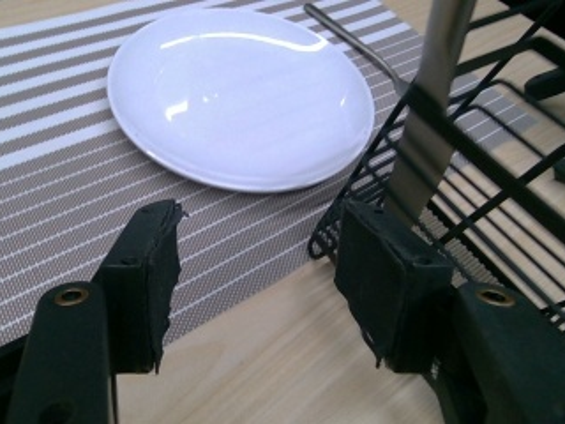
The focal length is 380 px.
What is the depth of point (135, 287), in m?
0.073
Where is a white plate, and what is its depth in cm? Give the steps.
Pixel: (242, 101)
Endpoints: (109, 78), (372, 122)
Apparent size = √((372 − 109)² + (122 − 78)²) = 267 px
Actual size ≈ 19.6 cm
Depth = focal length × actual size / apparent size = 380 × 19.6 / 267 = 27.9 cm
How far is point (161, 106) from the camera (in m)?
0.285
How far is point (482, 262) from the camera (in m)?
0.243
